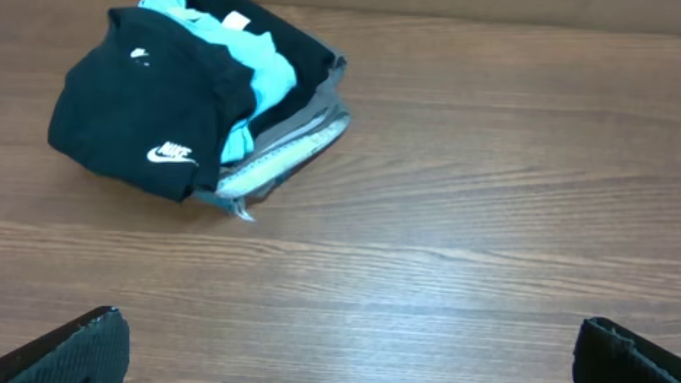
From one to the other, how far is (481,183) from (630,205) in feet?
0.67

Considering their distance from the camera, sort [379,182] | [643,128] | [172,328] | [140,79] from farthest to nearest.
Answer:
1. [643,128]
2. [379,182]
3. [172,328]
4. [140,79]

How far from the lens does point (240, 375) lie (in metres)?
0.53

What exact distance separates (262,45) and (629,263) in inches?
20.78

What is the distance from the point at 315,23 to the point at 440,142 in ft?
0.88

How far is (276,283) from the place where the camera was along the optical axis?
22.19 inches

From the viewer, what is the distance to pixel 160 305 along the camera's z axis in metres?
0.55

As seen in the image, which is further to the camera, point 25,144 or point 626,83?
point 626,83

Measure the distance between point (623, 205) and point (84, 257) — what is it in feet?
2.24

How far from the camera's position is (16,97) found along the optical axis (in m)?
0.65

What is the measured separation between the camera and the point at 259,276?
566mm

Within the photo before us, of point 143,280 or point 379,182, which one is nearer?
point 143,280

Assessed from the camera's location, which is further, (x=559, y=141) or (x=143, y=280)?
(x=559, y=141)

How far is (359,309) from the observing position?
21.85 inches

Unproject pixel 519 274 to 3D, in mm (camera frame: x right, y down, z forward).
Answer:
(219, 102, 577)

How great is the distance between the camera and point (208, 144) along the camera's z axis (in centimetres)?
48.6

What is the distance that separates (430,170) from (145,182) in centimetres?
35.0

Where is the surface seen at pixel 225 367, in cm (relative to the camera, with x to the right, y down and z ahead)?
(-12.5, 19.2, 52.7)

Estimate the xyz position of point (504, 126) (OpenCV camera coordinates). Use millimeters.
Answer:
(232, -92, 657)

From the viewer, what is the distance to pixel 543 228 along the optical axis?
0.60 metres

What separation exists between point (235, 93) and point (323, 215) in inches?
7.35

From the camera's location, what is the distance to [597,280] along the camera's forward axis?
1.893ft

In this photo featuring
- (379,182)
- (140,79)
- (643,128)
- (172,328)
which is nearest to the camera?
(140,79)
